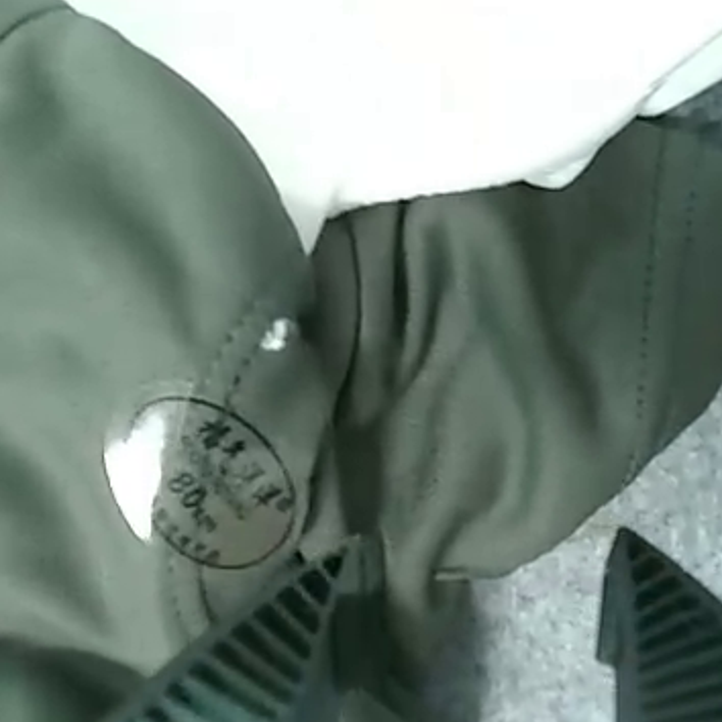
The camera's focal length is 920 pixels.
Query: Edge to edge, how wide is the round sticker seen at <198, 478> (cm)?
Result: 2.9
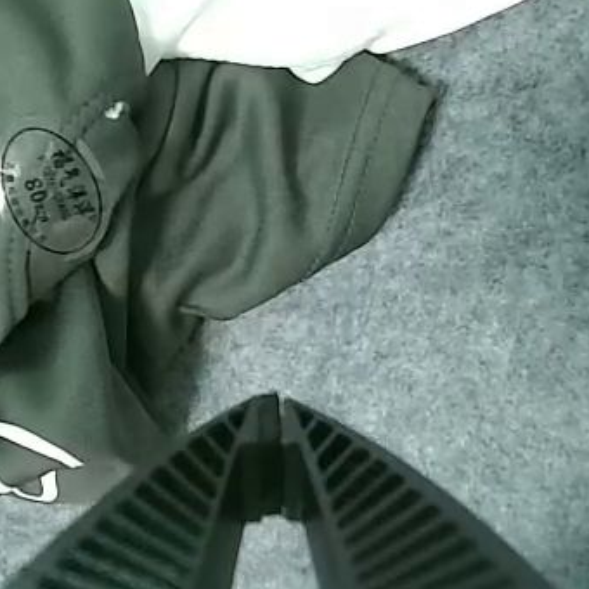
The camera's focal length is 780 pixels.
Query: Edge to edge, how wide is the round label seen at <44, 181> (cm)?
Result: 3.0
